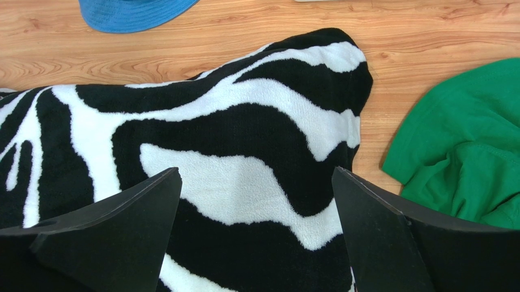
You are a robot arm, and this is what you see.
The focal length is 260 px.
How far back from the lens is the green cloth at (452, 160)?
About 307 mm
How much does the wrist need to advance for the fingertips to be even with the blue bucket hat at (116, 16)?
About 341 mm
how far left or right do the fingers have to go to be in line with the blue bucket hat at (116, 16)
225 mm to the left
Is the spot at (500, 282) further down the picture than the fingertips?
Yes
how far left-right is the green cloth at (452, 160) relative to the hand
232 mm to the right
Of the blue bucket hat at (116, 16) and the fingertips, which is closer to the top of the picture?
The blue bucket hat at (116, 16)
